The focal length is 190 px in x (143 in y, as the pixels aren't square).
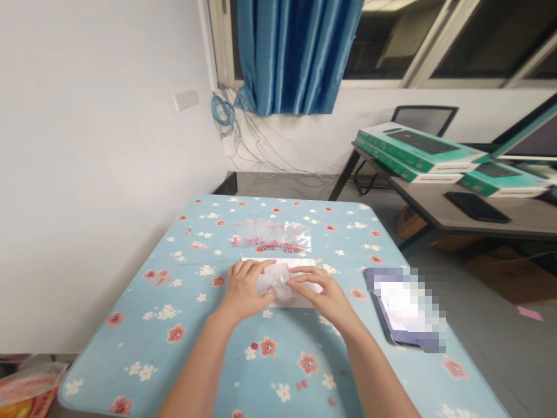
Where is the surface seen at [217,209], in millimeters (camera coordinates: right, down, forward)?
(-196, 2, 567)

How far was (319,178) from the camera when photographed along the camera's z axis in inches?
84.39

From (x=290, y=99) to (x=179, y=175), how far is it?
1.214 meters

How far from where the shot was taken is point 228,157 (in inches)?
75.71

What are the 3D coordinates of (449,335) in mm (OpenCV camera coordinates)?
(263, 265, 334)

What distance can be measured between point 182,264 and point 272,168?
1.868 meters

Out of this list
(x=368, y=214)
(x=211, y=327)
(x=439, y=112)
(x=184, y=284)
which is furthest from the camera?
(x=439, y=112)

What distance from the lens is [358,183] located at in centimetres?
207.3

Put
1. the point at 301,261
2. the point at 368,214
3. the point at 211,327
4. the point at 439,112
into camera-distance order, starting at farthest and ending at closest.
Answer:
the point at 439,112 > the point at 368,214 > the point at 301,261 > the point at 211,327

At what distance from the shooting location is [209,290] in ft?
1.164

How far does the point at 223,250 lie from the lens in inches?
17.26

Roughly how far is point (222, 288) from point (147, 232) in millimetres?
510

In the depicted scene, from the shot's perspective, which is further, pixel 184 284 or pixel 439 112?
pixel 439 112

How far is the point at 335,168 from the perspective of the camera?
2.189 m

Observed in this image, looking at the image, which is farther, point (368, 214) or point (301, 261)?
point (368, 214)

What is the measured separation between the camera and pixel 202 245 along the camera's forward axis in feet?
1.469

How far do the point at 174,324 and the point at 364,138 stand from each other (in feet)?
3.763

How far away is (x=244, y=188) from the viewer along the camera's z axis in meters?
1.878

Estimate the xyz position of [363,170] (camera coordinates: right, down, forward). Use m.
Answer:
(0.855, -0.529, 2.081)

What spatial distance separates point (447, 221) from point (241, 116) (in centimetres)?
177.1

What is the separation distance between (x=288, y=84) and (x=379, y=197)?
1397 millimetres

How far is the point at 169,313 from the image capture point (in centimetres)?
31.0

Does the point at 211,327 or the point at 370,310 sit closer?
the point at 211,327
